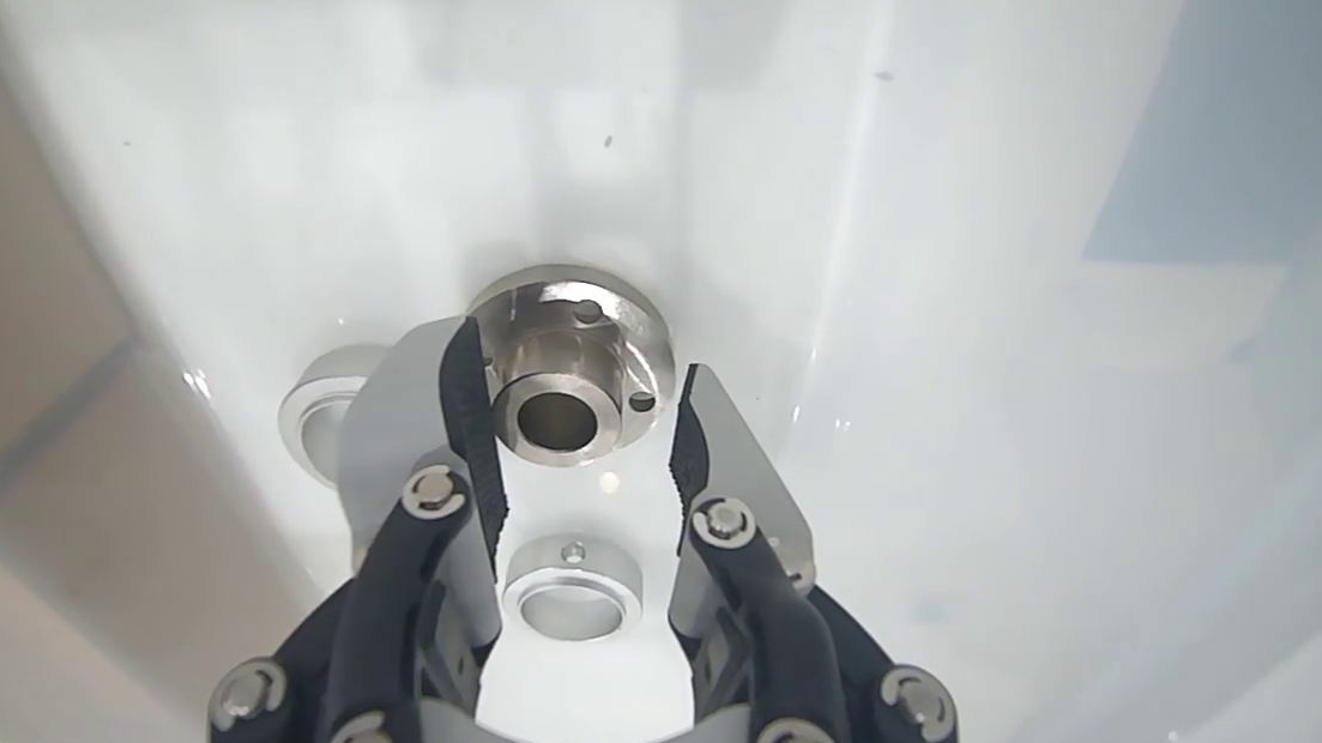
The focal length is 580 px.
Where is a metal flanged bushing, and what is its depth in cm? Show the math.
Position in the image: (579, 349)
Opposite edges: (556, 266), (599, 456)
Size in pixels = sqrt((599 - 556)**2 + (456 - 266)**2) = 195 px
Actual size ~ 4.6 cm
Distance = focal length * actual size / size in pixels = 580 * 4.6 / 195 = 13.7 cm
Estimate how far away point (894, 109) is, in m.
0.109
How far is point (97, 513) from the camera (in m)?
0.138
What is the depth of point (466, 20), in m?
0.104
